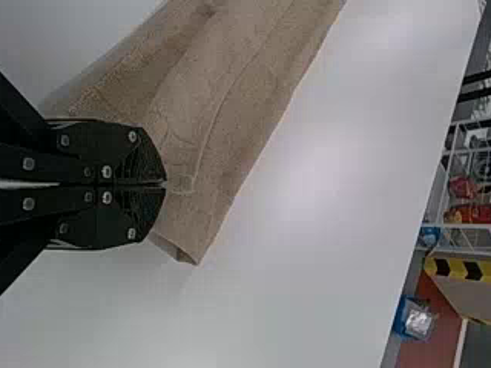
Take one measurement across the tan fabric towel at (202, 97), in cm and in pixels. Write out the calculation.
Physical size ≈ 15.6 cm
Edge pixels: (115, 49), (269, 134)
Size in pixels = sqrt((269 - 115)^2 + (134 - 49)^2) = 176 px
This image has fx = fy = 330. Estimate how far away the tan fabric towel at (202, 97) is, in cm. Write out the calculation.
Distance from the camera = focal length * physical size / size in pixels = 330 * 15.6 / 176 = 29.2 cm
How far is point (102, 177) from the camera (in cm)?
16.2
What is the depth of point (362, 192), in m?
0.476
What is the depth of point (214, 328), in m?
0.305
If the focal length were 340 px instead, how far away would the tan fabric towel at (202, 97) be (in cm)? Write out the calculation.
Distance from the camera = focal length * physical size / size in pixels = 340 * 15.6 / 176 = 30.1 cm
